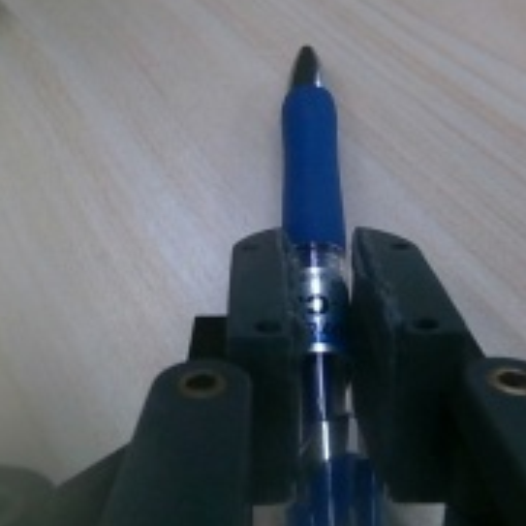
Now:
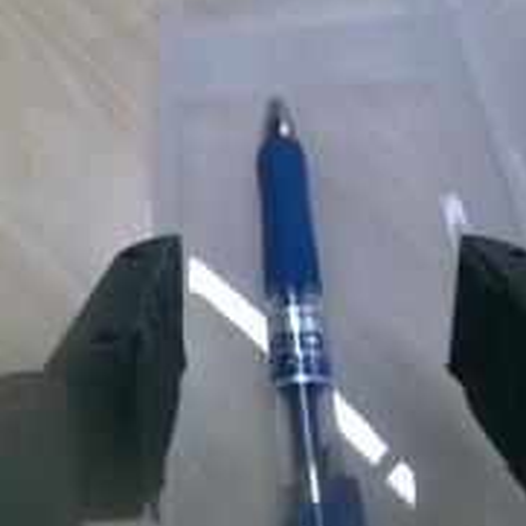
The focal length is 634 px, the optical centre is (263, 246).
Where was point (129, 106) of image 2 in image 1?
out of view
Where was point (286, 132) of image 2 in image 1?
out of view
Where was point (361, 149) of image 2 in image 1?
out of view
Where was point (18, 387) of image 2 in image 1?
on the gripper
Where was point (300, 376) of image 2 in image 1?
moved
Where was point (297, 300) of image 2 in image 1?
moved
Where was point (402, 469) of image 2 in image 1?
out of view
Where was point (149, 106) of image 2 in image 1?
out of view
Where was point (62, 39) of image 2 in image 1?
out of view
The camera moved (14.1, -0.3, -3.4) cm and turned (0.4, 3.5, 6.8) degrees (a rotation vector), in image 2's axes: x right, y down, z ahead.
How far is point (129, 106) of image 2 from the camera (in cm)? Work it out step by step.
Match in image 1: out of view, so can't triangulate
Estimated depth ≈ 17.3 cm
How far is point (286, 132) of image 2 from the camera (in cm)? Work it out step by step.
Match in image 1: out of view, so can't triangulate
Estimated depth ≈ 15.0 cm
